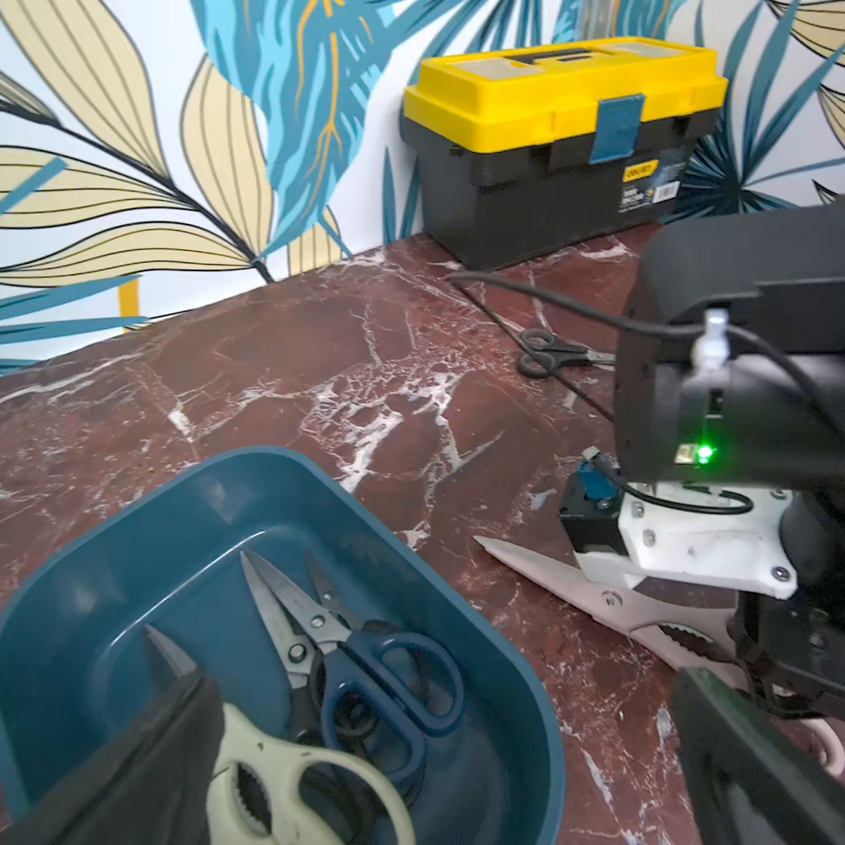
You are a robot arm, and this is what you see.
Q: lateral offset of the black-handled scissors located at (546,347) from the end effector's fingertips. Round it. right 10 centimeters
What is the projected distance from the fingertips to the black-handled scissors located at (546,347) along the approach direction? Round it. ~37 centimeters
